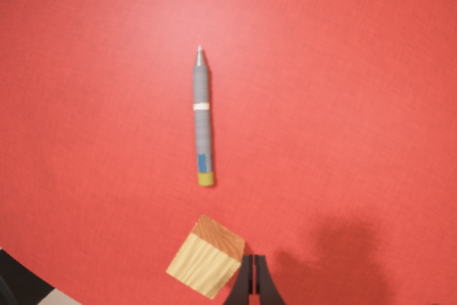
From the end effector fingertips to the pen it is 9 cm.
The approach depth from the fingertips to the block at [207, 257] is about 3 cm.
In camera coordinates, point [186, 89] has a depth of 18 cm.
In the pointing direction, the distance still to close between the jaws and point [286, 129] is 6 cm.
Lining my fingers up with point [186, 89] takes a sideways move of 5 cm left.
To point right at point [286, 129], I need to shift 2 cm right and 6 cm up.
Relative to where the jaws point in the wrist view, point [186, 89] is 9 cm up.
